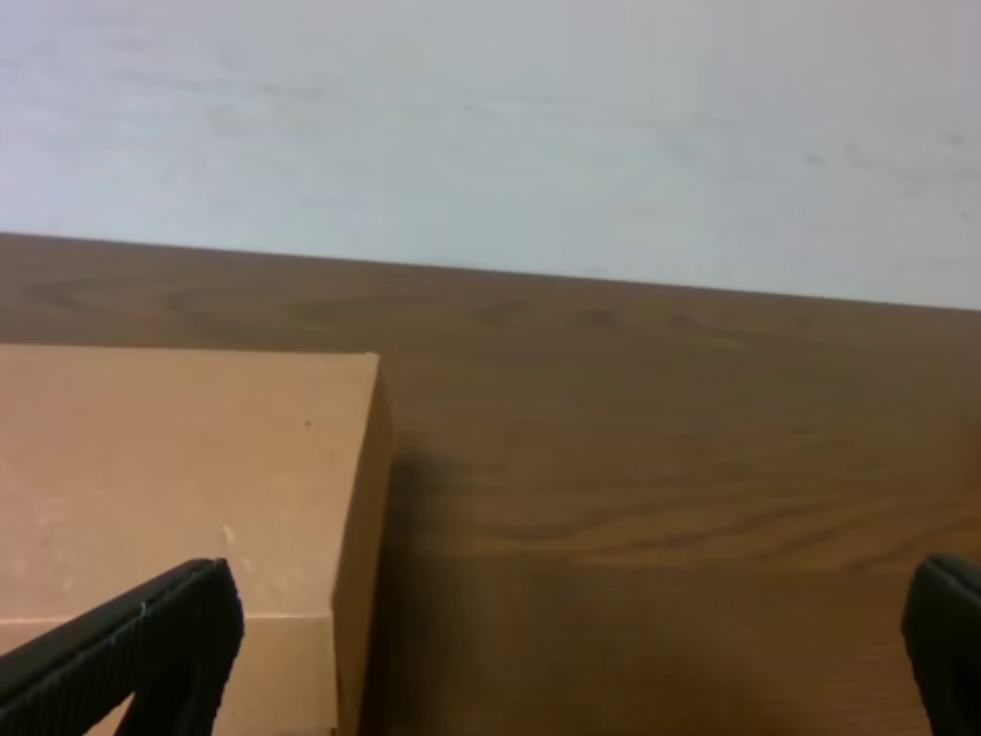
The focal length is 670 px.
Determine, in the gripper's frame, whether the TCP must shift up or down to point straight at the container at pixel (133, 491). Down.
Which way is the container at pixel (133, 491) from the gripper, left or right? Left.
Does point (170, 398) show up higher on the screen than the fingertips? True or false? True.
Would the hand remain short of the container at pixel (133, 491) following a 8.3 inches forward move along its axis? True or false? False.
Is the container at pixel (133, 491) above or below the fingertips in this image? Above.
